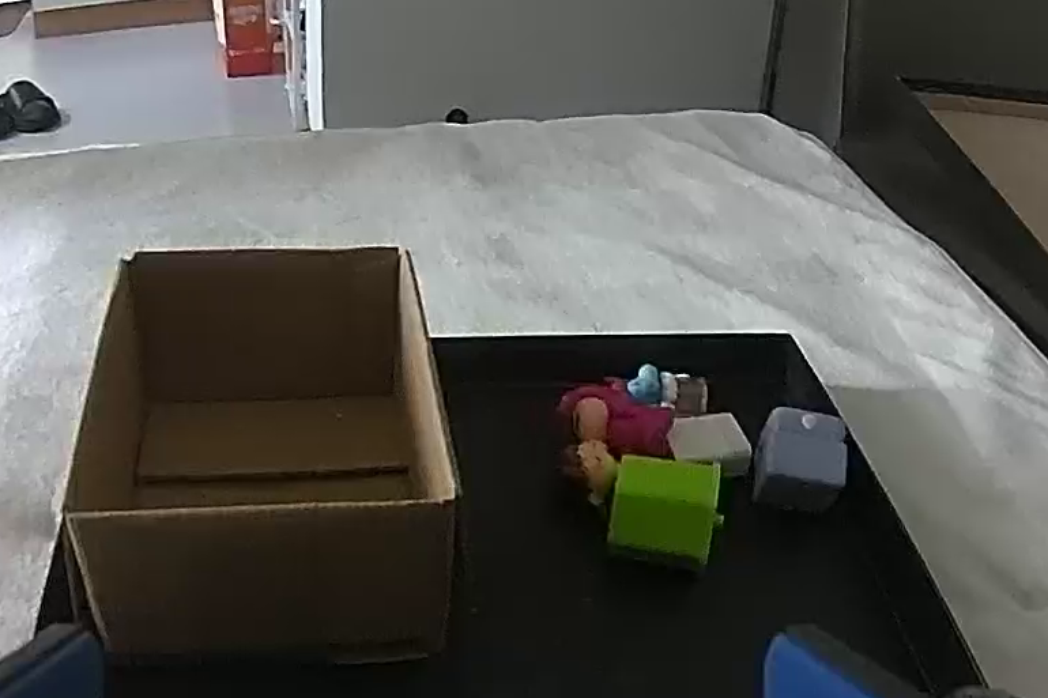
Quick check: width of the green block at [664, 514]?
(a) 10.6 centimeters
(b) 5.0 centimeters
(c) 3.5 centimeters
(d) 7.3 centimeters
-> (b)
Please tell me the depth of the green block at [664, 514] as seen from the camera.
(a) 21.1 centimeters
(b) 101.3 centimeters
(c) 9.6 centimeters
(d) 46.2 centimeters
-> (d)
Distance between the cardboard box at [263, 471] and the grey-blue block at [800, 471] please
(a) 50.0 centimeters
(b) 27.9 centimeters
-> (b)
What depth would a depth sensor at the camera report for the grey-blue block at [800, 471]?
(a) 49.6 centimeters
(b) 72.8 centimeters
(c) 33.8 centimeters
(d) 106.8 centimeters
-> (a)
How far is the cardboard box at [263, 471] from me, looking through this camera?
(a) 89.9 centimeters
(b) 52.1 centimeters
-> (b)
